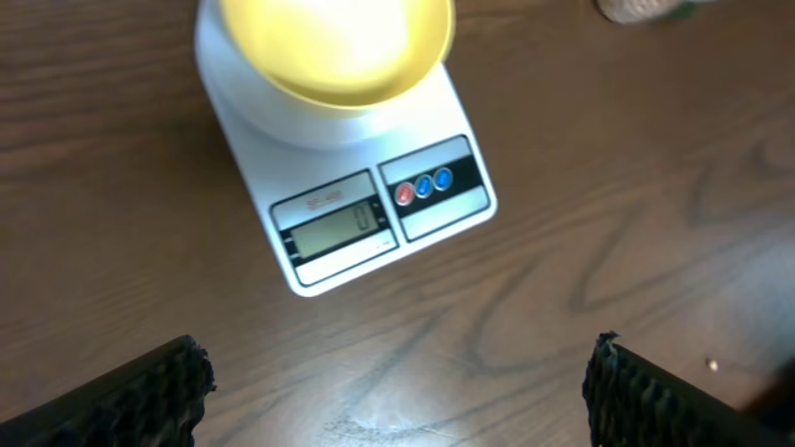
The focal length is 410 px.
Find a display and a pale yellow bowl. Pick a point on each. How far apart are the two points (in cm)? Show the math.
Display: pixel (349, 222), depth ~ 25.7 cm
Pale yellow bowl: pixel (343, 51), depth ~ 24.2 cm
Offset in the image plane ~ 10.3 cm
Depth offset = 25.7 - 24.2 = 1.5 cm
Straight-line distance = sqrt(offset in the image plane**2 + depth offset**2) = sqrt(10.3**2 + 1.5**2) = 10.4 cm
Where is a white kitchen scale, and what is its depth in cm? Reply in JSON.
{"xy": [368, 181], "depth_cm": 26.0}
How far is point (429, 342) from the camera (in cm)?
27.8
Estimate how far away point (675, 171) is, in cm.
34.6
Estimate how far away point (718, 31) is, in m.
0.379
